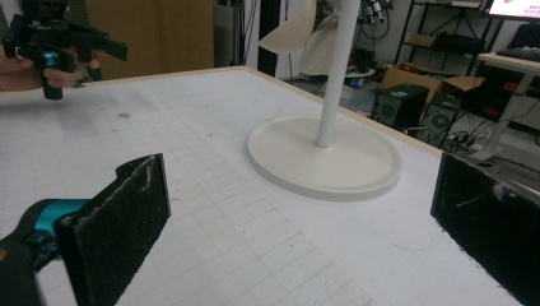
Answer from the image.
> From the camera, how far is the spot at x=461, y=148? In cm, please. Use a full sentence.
Relative to the camera, the spot at x=461, y=148 sits at a depth of 179.8cm.
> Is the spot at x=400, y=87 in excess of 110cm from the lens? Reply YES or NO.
YES.
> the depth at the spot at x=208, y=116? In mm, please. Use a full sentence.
The camera is separated from the spot at x=208, y=116 by 463mm.
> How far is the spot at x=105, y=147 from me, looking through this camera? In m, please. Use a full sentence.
The z-distance from the camera to the spot at x=105, y=147 is 0.360m.
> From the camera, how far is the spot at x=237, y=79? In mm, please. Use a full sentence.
In camera coordinates, the spot at x=237, y=79 has a depth of 655mm.
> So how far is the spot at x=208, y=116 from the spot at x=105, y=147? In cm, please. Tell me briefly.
Straight-line distance, the spot at x=208, y=116 to the spot at x=105, y=147: 16.1cm.
